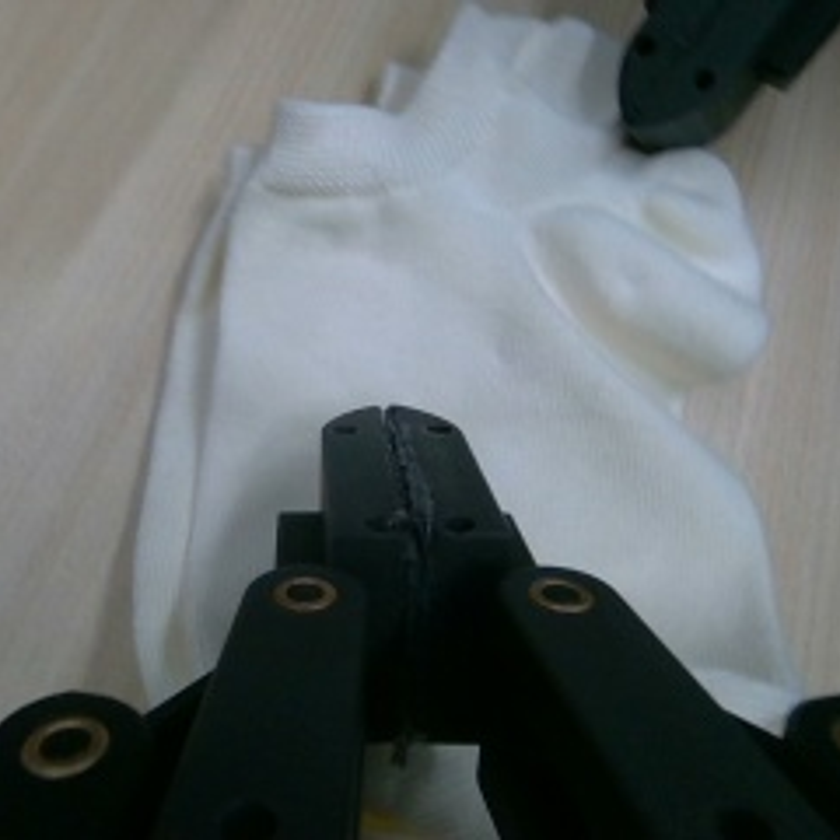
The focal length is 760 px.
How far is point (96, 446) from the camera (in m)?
0.121
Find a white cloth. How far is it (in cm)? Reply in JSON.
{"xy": [470, 267], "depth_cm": 11.1}
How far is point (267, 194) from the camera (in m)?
0.113
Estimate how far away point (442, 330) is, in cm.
10.9
